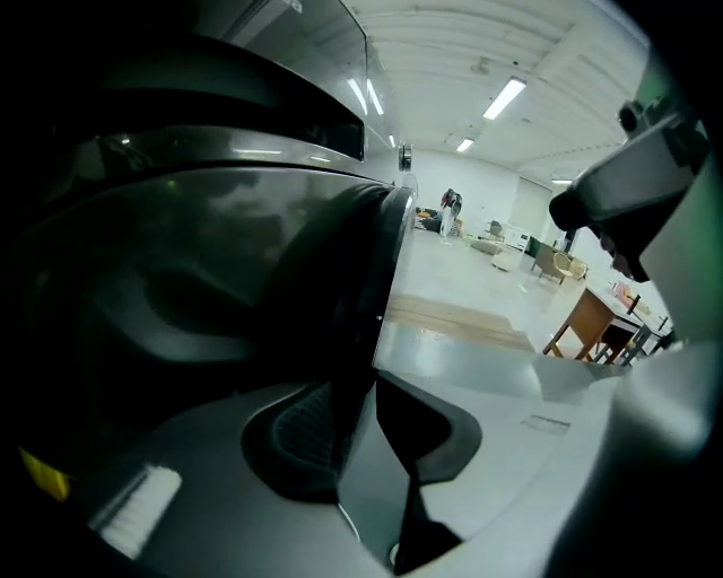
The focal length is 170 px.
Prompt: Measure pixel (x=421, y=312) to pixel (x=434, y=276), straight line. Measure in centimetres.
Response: 90.7 centimetres

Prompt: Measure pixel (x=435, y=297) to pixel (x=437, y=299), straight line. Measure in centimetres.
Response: 4.1 centimetres

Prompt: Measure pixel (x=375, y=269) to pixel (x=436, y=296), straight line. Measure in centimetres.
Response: 171.4 centimetres

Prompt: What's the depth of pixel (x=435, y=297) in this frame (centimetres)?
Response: 161.3 centimetres

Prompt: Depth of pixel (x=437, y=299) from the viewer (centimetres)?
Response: 157.9 centimetres

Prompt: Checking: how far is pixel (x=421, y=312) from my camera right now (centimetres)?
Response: 136.6 centimetres

